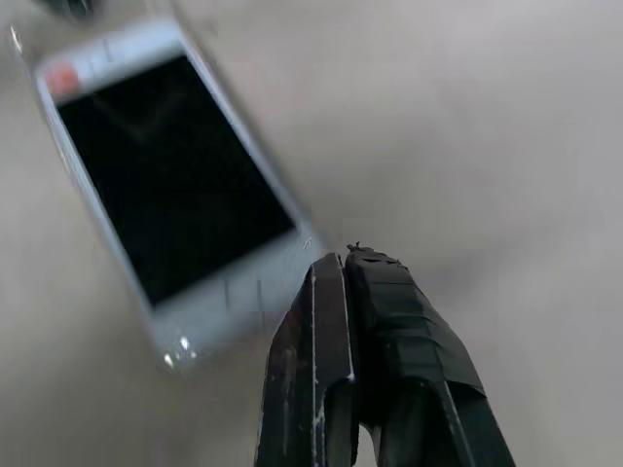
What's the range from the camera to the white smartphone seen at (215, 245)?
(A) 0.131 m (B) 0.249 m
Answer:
A
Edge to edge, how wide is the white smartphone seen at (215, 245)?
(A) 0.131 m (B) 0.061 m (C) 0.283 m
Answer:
B
